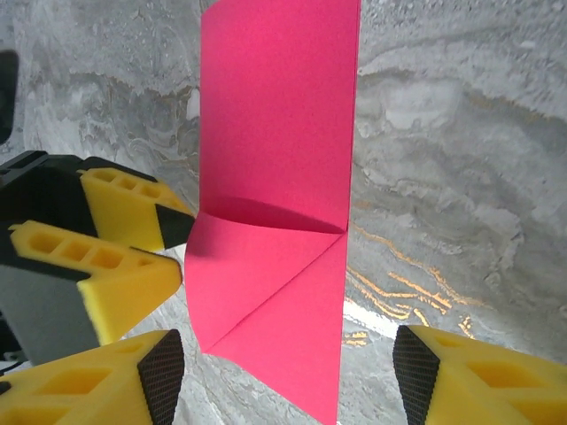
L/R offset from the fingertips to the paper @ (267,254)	Left by 0.4 inches
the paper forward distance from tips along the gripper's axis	2.7 inches
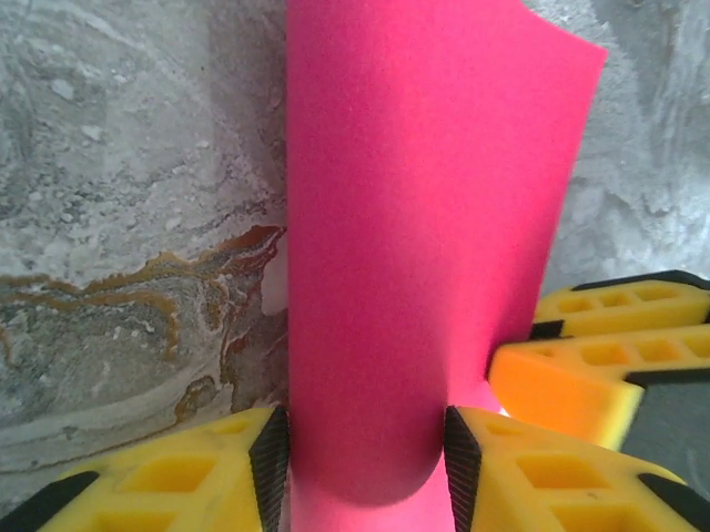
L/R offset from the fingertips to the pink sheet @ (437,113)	Right by 0.5 inches
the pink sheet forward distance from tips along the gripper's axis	0.8 inches
